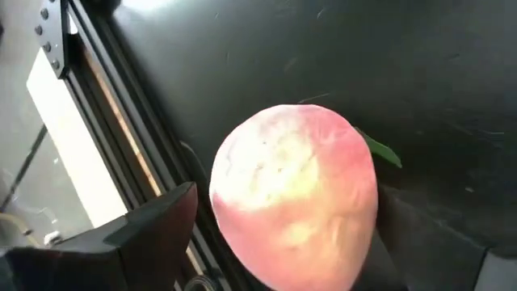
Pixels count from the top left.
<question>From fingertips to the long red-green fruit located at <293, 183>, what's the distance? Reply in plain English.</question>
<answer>It measures 0.025 m.</answer>
